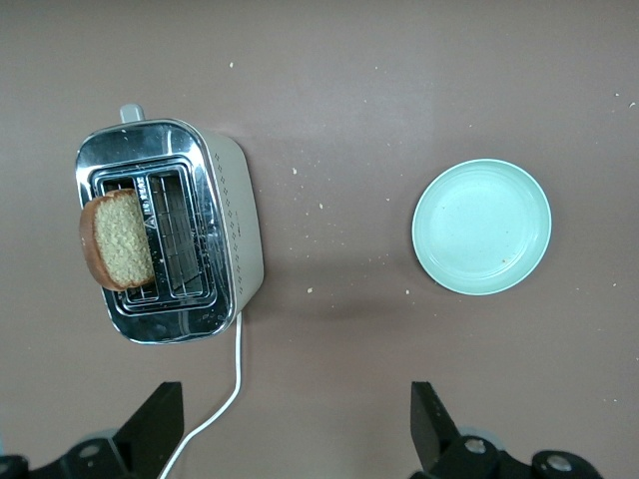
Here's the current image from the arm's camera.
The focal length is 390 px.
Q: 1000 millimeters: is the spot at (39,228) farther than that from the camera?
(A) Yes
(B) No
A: B
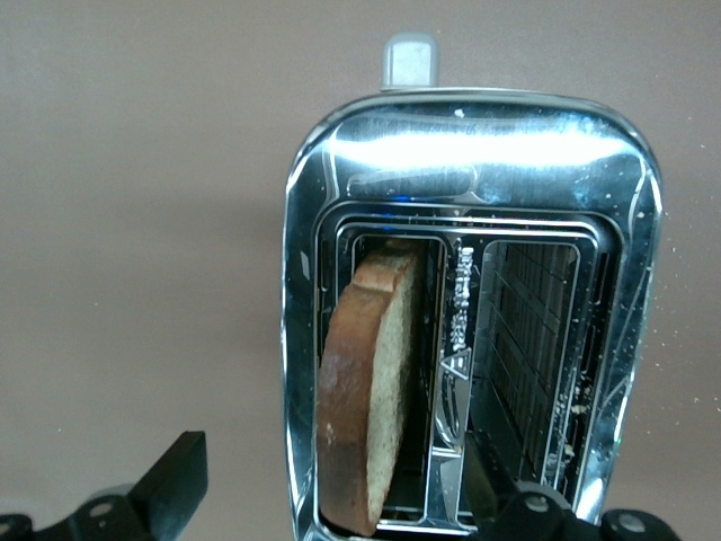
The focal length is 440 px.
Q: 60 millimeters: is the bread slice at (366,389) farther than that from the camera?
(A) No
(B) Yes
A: B
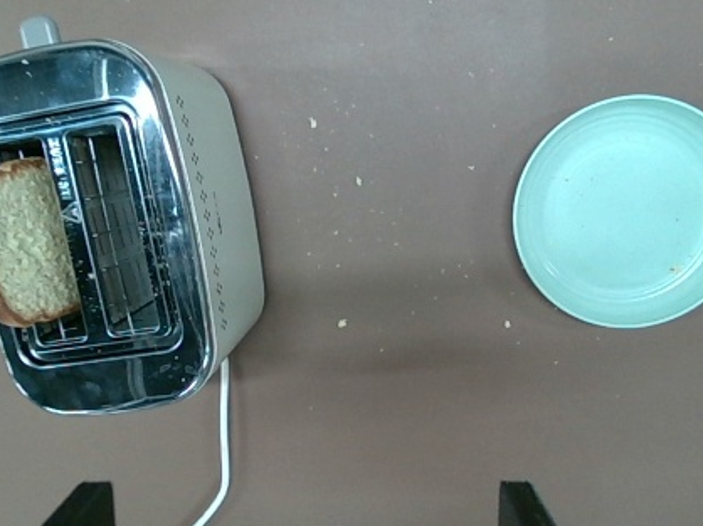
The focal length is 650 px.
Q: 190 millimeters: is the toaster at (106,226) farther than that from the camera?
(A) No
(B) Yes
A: B
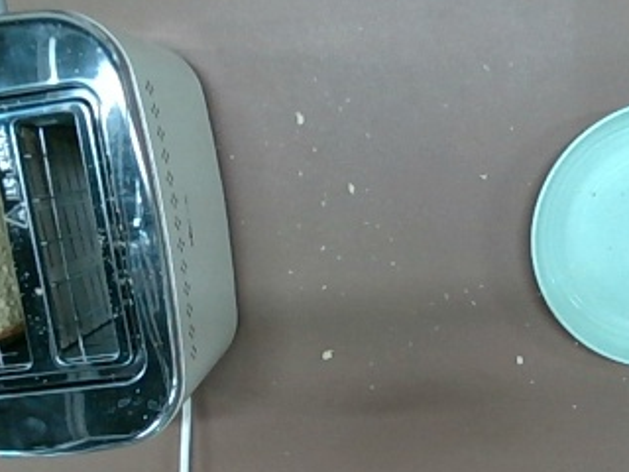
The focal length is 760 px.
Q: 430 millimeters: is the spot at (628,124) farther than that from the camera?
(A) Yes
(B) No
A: A
